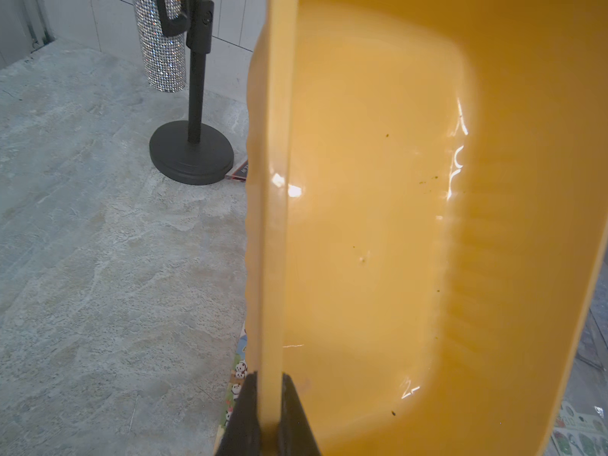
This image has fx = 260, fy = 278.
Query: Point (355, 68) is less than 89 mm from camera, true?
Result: No
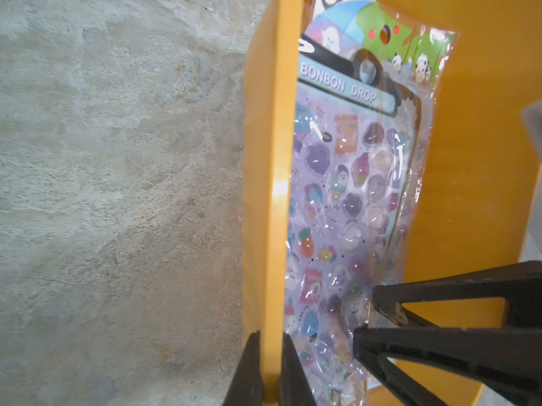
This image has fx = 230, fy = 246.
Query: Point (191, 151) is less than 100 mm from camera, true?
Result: No
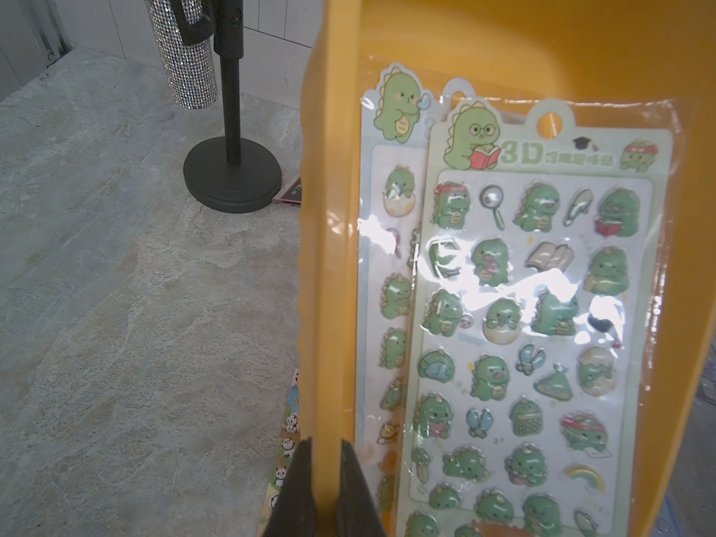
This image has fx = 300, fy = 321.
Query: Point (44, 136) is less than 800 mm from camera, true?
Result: Yes
